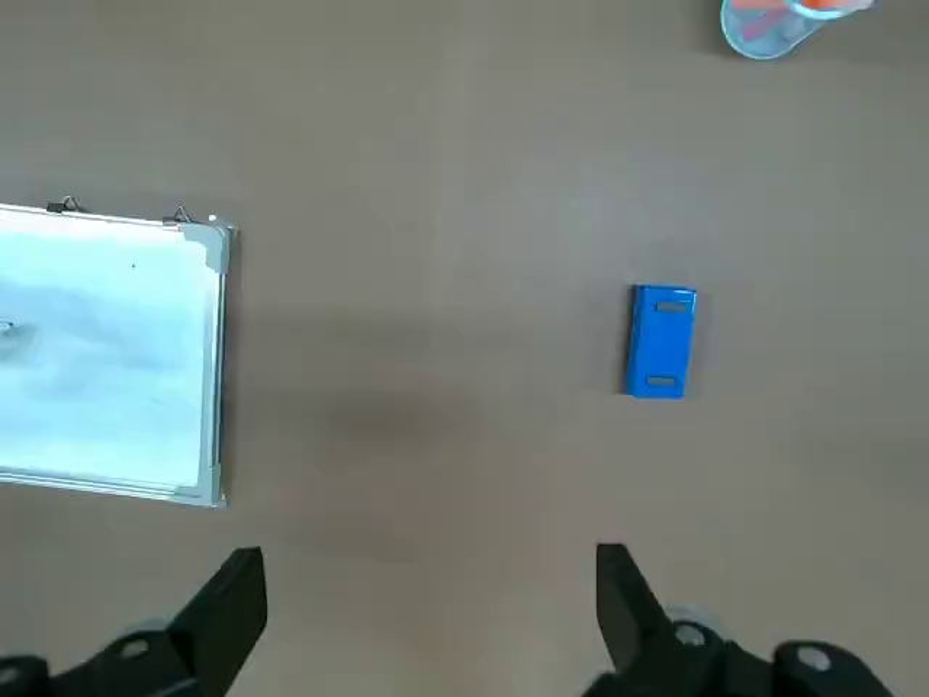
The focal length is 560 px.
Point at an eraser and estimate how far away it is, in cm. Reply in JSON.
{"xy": [661, 341], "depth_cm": 53.6}
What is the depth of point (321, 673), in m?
0.633
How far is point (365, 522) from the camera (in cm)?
60.7
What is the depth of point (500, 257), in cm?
56.3
